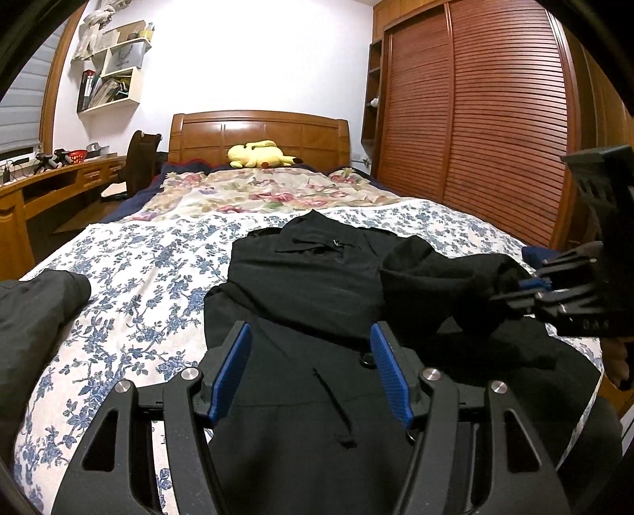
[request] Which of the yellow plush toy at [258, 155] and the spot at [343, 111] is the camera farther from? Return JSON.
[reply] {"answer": "spot at [343, 111]"}
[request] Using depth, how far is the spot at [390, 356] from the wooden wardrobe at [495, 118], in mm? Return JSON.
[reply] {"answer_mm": 1240}
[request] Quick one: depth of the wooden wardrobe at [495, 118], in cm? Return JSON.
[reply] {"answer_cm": 71.9}
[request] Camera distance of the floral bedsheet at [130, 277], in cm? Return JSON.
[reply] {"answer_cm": 35.1}
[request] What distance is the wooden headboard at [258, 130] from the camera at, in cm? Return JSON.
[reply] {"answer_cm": 166.6}
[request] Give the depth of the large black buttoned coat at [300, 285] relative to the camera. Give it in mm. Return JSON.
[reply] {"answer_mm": 350}
